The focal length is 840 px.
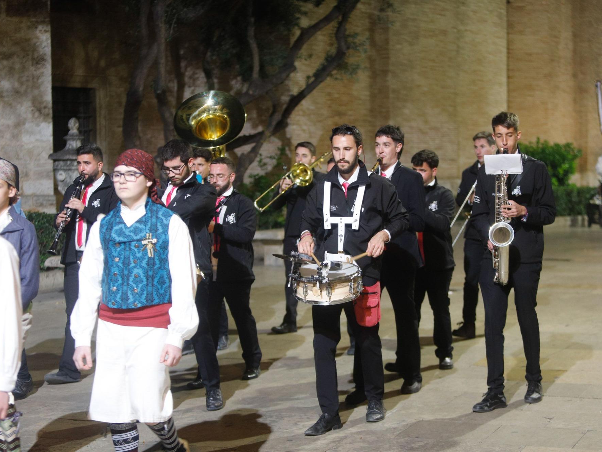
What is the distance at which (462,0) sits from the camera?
77.0 ft

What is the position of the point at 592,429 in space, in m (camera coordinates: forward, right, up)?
(5.26, 1.83, -1.28)

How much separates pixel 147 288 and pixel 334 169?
192cm

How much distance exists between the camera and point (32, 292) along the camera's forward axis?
16.6 ft

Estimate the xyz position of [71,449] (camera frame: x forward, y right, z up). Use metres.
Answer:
(5.19, -1.41, -1.37)

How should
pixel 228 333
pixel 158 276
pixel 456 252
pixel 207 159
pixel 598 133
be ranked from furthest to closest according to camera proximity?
1. pixel 598 133
2. pixel 456 252
3. pixel 228 333
4. pixel 207 159
5. pixel 158 276

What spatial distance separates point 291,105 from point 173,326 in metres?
13.7

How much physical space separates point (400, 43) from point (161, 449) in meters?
17.7

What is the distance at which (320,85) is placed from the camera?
19.8 m

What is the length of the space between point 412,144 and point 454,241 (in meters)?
13.6

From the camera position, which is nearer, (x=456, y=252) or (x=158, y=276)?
(x=158, y=276)

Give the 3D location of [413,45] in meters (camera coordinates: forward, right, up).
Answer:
(21.88, 2.95, 4.71)

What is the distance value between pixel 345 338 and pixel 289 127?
36.4 ft

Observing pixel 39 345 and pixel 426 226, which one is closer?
pixel 426 226

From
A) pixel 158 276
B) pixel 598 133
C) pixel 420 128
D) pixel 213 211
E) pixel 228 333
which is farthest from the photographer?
pixel 598 133

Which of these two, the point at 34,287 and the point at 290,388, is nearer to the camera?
the point at 34,287

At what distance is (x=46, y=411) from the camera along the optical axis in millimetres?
6002

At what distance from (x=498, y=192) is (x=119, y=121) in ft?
41.1

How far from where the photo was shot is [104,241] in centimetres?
424

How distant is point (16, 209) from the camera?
5848mm

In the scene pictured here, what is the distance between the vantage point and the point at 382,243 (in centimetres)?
536

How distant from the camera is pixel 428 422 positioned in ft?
18.4

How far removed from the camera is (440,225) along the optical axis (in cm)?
695
